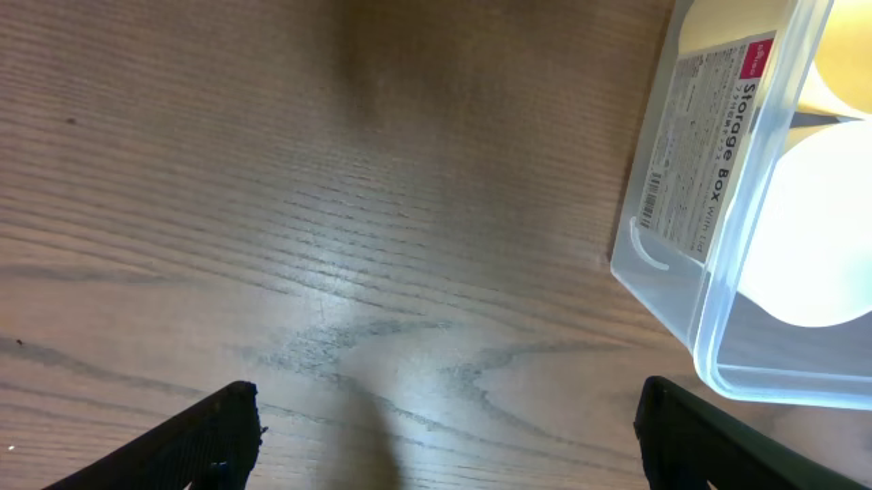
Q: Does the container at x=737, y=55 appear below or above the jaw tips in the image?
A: above
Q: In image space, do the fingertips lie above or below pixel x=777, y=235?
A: below
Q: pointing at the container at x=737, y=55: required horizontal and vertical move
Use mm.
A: right by 108 millimetres, then up by 65 millimetres
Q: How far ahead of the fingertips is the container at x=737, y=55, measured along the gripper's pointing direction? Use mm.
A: 101 millimetres
